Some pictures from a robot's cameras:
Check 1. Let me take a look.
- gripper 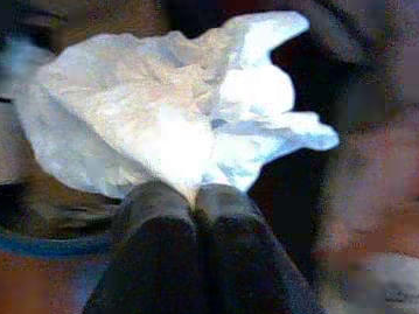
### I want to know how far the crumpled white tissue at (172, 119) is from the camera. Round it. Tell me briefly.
It's 10 cm away.

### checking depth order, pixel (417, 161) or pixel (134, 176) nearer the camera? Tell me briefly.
Pixel (134, 176).

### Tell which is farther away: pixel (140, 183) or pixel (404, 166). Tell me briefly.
Pixel (404, 166) is farther.

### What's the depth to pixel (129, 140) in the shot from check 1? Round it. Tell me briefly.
It's 9 cm away.

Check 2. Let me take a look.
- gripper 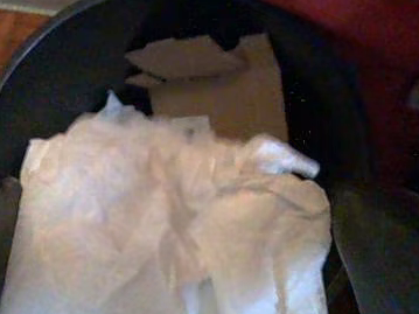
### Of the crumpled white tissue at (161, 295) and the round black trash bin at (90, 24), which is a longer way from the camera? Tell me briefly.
The round black trash bin is deeper.

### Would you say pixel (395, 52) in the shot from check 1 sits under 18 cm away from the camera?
No.

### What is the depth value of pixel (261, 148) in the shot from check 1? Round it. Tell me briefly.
Around 11 cm.

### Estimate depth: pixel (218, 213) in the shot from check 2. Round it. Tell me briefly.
The depth is 10 cm.

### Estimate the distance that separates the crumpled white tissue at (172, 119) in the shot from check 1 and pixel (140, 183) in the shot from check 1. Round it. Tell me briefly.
I'd say 2 cm.

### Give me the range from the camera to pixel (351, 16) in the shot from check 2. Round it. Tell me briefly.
Looks like 33 cm.

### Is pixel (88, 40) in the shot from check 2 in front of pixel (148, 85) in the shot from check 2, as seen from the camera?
Yes.

